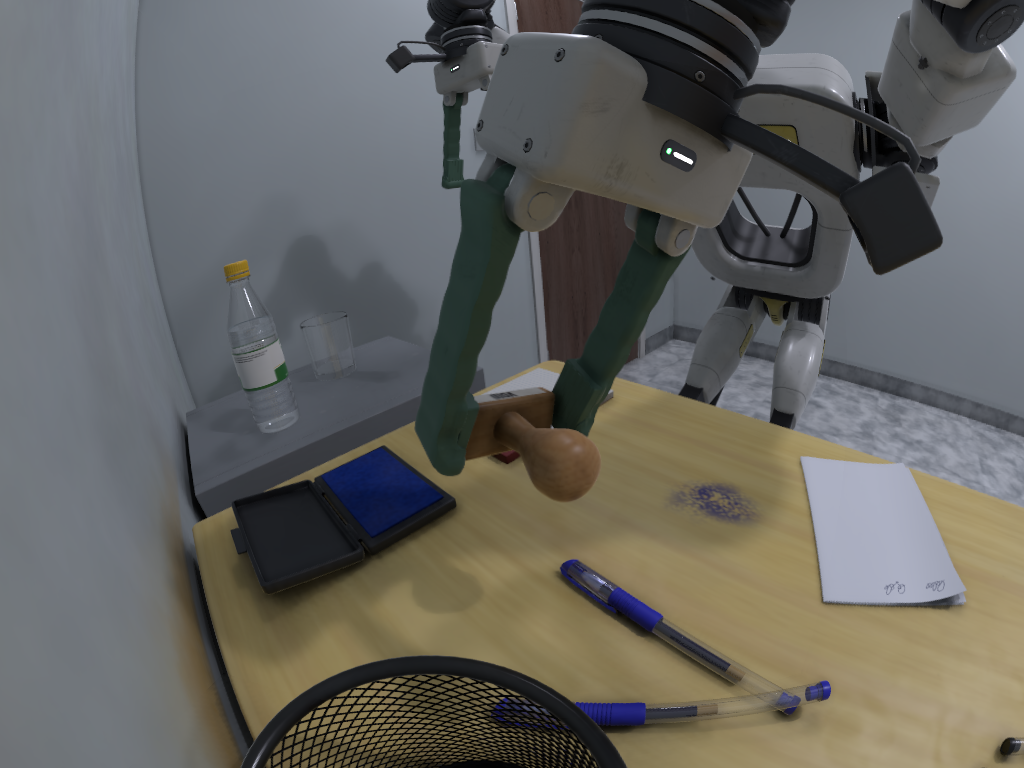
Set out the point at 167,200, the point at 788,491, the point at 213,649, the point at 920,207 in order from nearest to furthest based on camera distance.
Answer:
the point at 920,207 < the point at 213,649 < the point at 788,491 < the point at 167,200

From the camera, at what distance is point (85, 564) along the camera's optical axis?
0.312 ft

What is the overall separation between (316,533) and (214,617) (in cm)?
9.7

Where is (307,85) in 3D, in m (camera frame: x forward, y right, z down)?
(0.908, -0.580, -0.847)

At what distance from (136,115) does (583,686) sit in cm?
134.6

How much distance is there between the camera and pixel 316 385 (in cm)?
61.8

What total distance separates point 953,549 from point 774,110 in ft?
1.997

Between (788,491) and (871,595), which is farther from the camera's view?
(788,491)

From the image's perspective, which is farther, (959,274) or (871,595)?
(959,274)

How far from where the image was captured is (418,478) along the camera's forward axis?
31.2 cm

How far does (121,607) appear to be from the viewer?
0.108 m

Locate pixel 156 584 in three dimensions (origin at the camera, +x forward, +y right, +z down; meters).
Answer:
(0.163, -0.200, 0.113)

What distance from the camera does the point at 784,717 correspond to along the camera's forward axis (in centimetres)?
12.2

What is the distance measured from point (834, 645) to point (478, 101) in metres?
1.656

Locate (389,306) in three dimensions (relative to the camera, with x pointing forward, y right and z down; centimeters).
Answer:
(130.7, -39.0, -24.7)

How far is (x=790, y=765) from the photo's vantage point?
0.100 metres

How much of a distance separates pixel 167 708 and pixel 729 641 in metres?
0.258

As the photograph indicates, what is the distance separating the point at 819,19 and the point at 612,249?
5.982ft

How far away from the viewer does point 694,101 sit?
9.5 centimetres

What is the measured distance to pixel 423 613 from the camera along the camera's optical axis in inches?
8.30

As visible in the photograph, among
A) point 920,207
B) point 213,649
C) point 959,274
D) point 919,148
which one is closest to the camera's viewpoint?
point 920,207

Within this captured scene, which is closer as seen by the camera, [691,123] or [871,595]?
[691,123]

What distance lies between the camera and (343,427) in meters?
0.485
